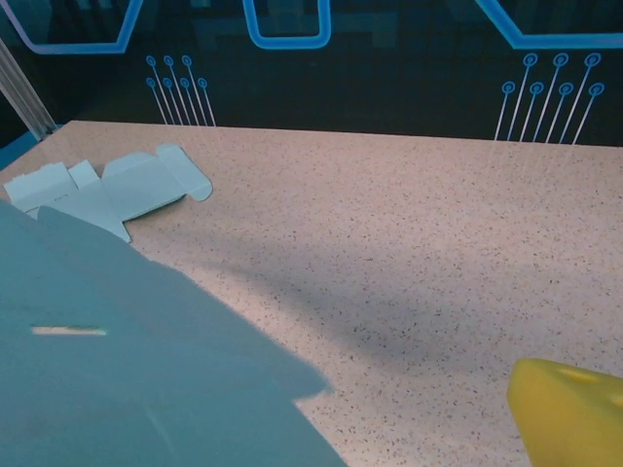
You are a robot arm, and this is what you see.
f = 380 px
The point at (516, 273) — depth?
about 0.419m
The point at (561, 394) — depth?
about 0.075m
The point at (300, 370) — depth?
about 0.368m
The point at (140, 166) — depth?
about 0.653m
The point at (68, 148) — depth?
about 0.739m
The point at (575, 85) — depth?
about 0.518m
